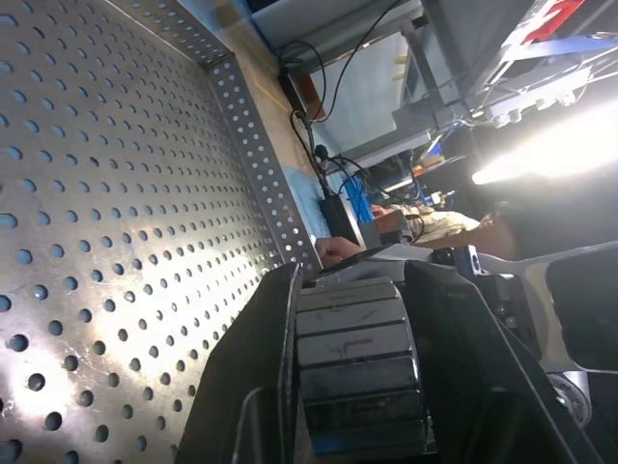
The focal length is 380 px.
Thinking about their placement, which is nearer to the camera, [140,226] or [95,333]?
[95,333]

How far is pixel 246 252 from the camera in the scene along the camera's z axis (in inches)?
13.33

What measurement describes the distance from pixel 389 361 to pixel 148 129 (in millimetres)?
243

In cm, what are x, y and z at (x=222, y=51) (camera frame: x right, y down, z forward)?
(-9.3, -19.9, 40.8)

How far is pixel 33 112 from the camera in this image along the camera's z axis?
0.169 metres

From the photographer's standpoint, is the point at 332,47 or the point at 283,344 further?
the point at 332,47

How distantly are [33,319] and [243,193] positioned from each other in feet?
0.884

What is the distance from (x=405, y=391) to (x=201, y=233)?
22.8cm

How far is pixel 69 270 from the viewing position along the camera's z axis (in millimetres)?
156

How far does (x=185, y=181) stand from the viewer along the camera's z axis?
0.923 ft

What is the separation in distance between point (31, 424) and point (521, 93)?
1091 mm

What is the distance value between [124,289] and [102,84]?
13.0cm

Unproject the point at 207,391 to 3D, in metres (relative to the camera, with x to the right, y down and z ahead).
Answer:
(-0.016, 0.024, 0.059)

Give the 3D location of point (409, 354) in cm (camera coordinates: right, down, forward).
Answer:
(1.9, 2.2, 7.1)

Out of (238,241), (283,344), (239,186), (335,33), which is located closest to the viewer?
(283,344)

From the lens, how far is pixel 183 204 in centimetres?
26.7

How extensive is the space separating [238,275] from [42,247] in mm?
168

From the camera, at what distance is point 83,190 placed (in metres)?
0.182

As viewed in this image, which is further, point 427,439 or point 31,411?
point 31,411

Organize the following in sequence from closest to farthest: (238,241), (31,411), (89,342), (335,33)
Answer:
(31,411) → (89,342) → (238,241) → (335,33)

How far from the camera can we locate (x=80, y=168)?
18.4 centimetres

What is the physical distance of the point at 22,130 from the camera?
160 millimetres

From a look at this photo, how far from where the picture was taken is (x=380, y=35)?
3.415 ft
